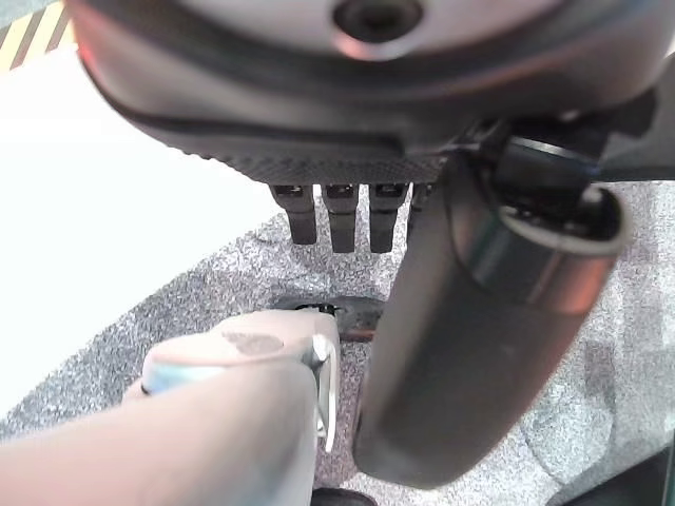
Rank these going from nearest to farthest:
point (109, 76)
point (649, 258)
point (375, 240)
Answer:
point (109, 76)
point (375, 240)
point (649, 258)

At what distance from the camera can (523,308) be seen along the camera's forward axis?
0.201 ft

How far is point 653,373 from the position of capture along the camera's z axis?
556 millimetres

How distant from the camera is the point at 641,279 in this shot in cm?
56.5

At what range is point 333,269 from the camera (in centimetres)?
49.9

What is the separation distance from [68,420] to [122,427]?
520 mm

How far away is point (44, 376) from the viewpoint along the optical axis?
1.444 feet

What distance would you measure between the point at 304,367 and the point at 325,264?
14.43 inches

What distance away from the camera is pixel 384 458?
3.91 inches

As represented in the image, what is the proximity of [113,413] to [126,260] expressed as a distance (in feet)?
1.52

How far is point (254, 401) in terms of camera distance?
0.11 m

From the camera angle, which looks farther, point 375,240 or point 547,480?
point 547,480

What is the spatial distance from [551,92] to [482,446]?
8.3 cm

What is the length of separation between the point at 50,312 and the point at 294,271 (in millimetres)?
344

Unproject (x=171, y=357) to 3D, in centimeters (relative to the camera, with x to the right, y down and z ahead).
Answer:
(-7.4, 3.7, 13.0)

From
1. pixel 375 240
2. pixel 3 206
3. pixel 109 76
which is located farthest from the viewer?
pixel 3 206

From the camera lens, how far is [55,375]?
44.2cm

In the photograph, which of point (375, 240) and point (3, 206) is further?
point (3, 206)

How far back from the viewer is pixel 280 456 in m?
0.11

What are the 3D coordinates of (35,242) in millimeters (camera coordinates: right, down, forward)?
(-455, -33, 453)

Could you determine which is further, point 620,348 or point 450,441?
point 620,348

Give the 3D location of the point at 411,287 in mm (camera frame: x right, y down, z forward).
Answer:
(14, 5, 75)
